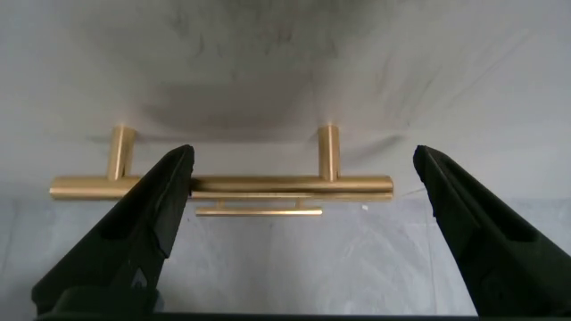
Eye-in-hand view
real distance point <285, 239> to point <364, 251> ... 14.3cm
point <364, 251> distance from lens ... 52.5cm
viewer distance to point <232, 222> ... 53.7cm
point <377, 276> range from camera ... 51.3cm
